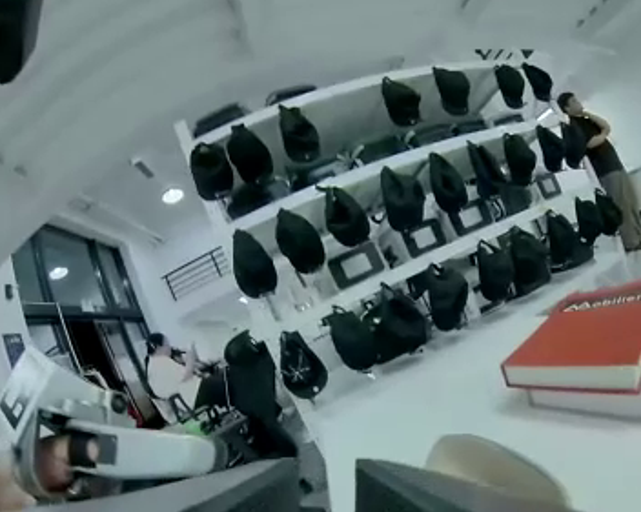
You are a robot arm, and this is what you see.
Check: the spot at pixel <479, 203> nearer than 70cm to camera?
no
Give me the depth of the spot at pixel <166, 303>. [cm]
About 616.2cm from the camera.
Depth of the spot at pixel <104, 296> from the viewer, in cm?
Roughly 460.3cm.
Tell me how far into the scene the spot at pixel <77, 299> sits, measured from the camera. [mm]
Somewhere near 3810mm.
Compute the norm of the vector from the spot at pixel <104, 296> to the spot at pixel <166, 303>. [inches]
The distance is about 66.3in.
